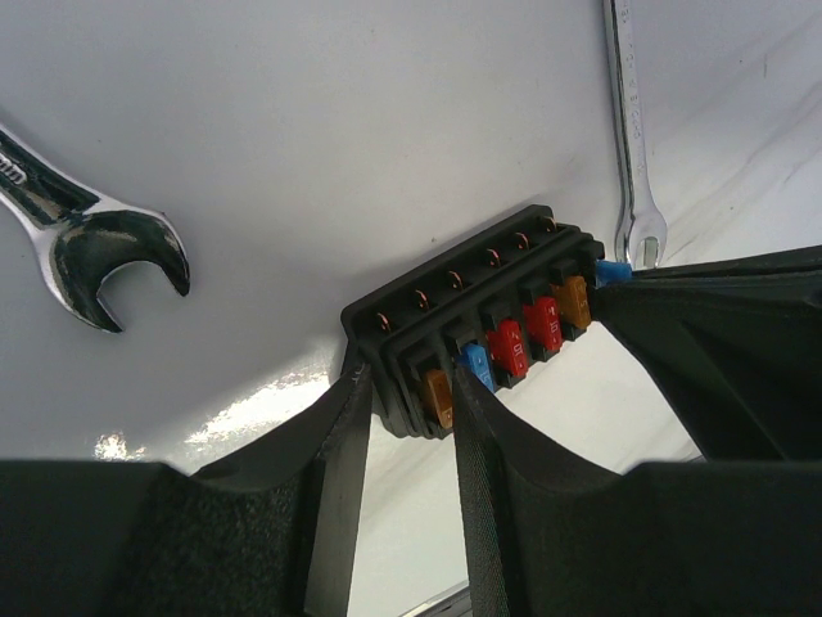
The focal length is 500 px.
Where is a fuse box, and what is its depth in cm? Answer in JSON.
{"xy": [495, 305], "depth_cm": 16.2}
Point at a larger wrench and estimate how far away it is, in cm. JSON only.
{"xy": [84, 232], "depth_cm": 11.7}
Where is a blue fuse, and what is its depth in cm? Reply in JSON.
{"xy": [609, 270], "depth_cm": 17.6}
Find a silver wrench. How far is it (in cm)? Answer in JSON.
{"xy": [644, 230], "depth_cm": 23.9}
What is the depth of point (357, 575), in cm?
19.5
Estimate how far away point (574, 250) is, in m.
0.179
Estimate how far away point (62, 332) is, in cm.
12.3
